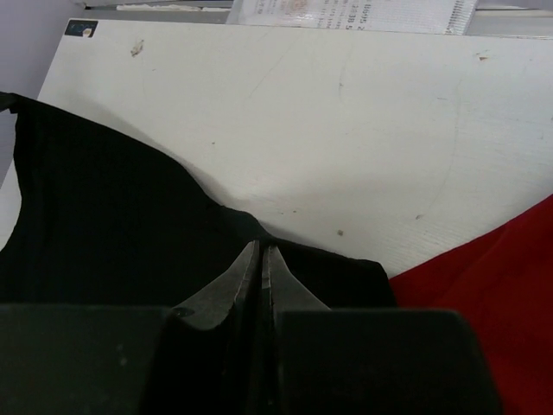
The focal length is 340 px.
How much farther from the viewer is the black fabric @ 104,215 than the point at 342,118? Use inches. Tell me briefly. 5.7 inches, approximately.
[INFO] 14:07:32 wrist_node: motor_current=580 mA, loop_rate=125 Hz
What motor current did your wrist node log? 580 mA
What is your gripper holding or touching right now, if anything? Apparently the black fabric
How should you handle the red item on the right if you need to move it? Pinch a fold of the cloth and lift it slowly so it doesn't snag or drag other things along.
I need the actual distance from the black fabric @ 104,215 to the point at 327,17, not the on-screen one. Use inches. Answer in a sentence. That's roughly 16.2 inches.
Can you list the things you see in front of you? I see black fabric, red fabric, a scuffed white surface, and a whitish printed item at the top edge.
